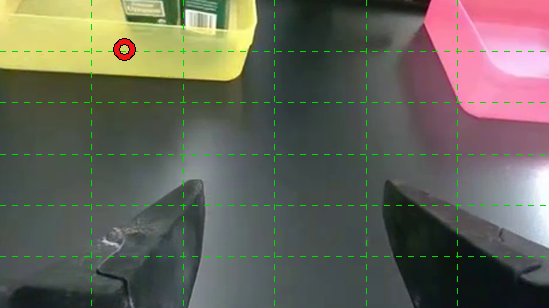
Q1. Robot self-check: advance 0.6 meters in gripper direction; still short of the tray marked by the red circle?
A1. no

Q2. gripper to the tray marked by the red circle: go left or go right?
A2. left

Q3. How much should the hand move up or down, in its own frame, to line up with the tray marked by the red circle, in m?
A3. 0.005 up

